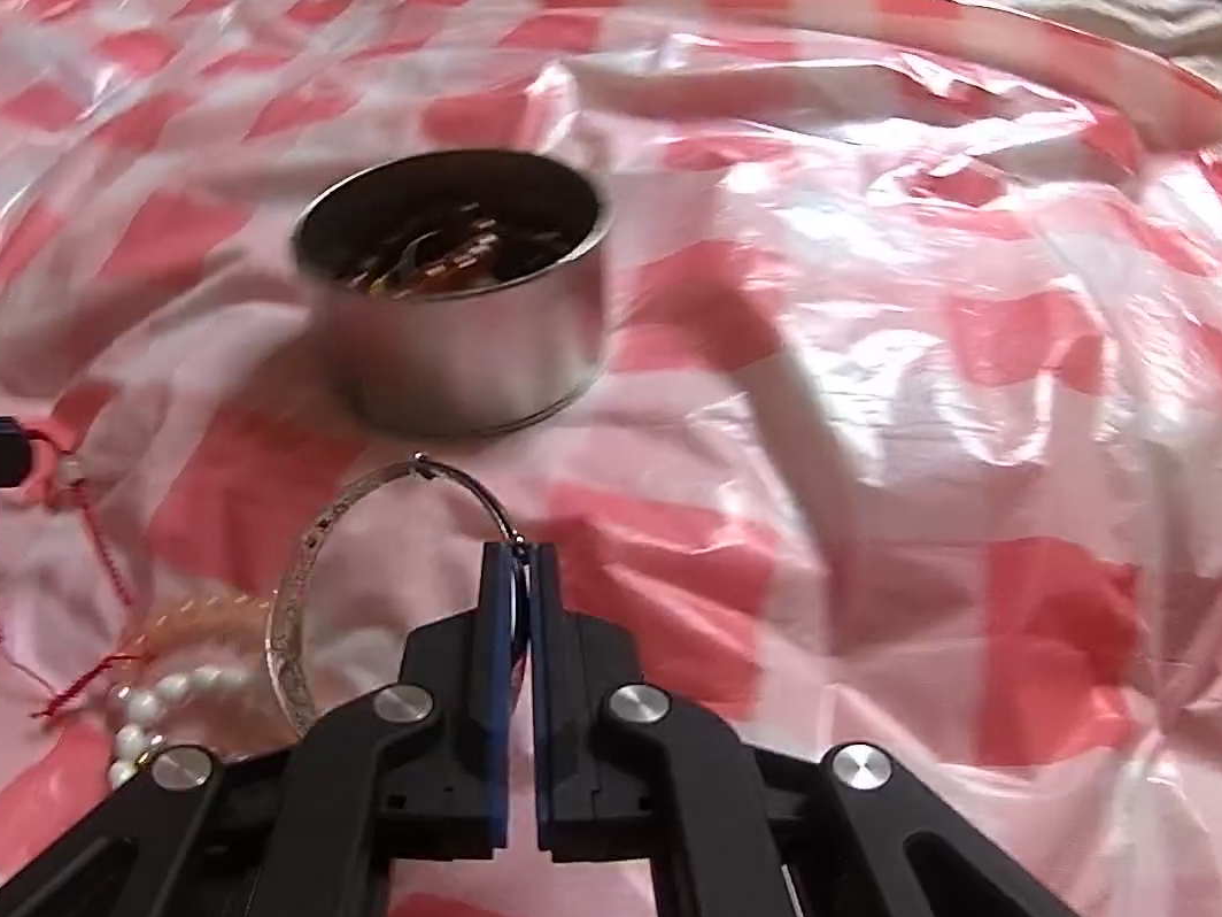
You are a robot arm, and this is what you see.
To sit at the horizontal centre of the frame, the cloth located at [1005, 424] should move left.
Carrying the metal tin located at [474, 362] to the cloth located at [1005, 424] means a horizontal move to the right in the frame.
